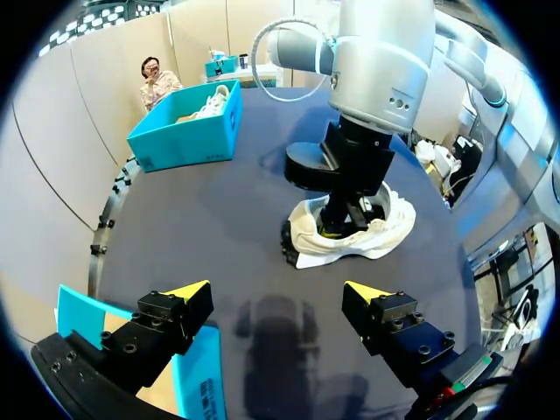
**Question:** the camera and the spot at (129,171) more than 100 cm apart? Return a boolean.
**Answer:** true

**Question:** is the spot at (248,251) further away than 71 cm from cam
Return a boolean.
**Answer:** false

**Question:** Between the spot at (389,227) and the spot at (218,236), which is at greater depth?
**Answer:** The spot at (218,236) is further away.

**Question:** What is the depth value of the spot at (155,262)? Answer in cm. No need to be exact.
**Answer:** It's roughly 31 cm from the lens.

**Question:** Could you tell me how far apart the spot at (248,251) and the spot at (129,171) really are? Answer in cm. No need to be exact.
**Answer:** Somewhere around 228 cm.

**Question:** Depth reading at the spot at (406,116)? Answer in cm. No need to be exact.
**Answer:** About 12 cm.

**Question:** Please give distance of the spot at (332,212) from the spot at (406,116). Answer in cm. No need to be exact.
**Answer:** Close to 16 cm.

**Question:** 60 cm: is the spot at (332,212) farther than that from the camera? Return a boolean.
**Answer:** false

